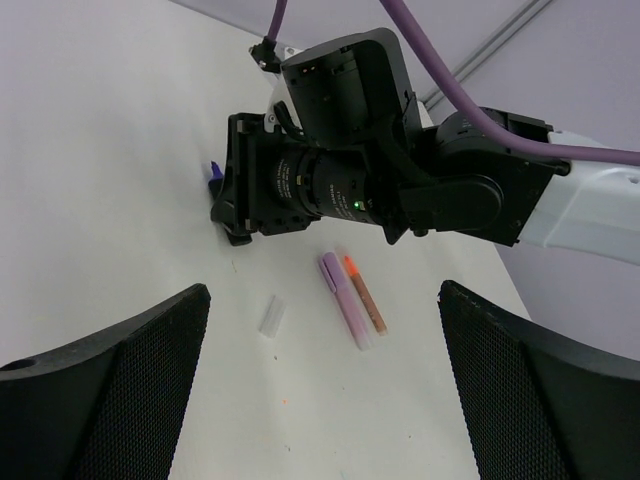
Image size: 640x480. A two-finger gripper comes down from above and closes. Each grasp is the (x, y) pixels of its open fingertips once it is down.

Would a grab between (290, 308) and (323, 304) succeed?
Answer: No

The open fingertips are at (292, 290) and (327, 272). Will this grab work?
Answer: No

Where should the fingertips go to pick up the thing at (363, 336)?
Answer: [[327, 310], [358, 293]]

